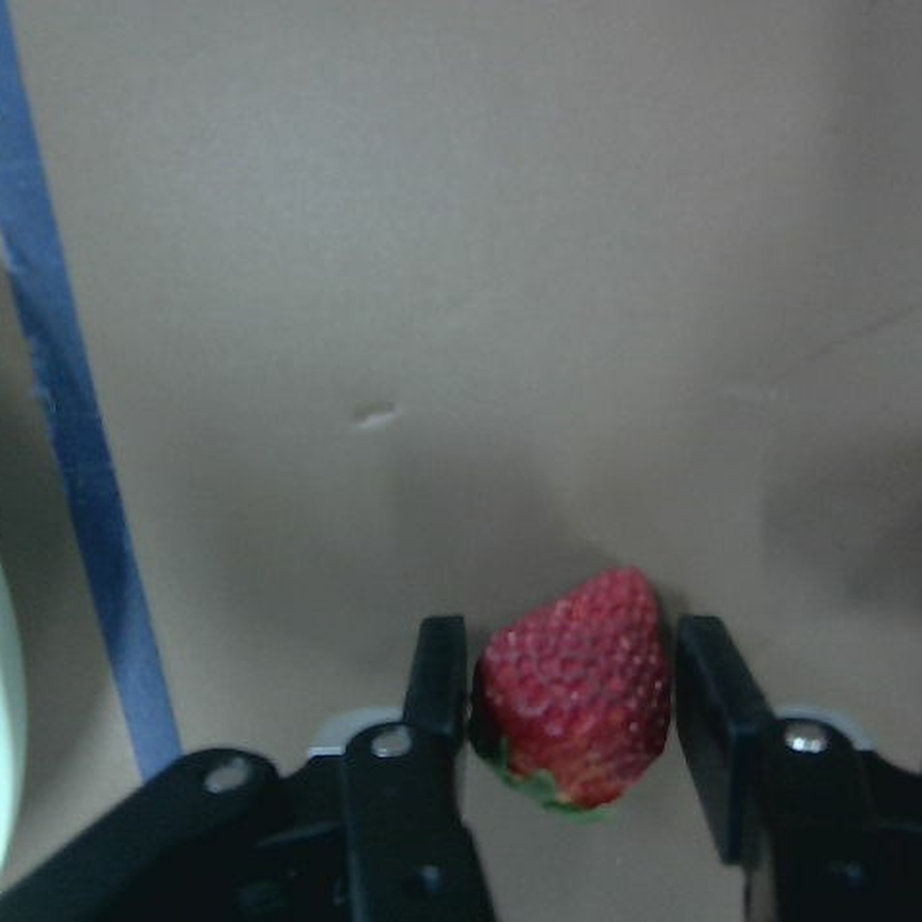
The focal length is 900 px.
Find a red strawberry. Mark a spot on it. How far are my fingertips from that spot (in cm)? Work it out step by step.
Where the fingertips would meet: pixel (573, 676), depth ≈ 15.9 cm
Red strawberry: pixel (573, 680), depth ≈ 13.3 cm
Forward = object depth - fingertip depth = 13.3 - 15.9 = -2.6 cm
Right of the fingertips ≈ -0.2 cm
Down from the fingertips ≈ -0.6 cm
Straight-line distance = sqrt(forward^2 + right^2 + down^2) = sqrt((-2.6)^2 + (-0.2)^2 + (-0.6)^2) = 2.7 cm
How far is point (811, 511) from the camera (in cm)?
14.5
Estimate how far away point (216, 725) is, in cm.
16.8
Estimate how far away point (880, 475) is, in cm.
14.2
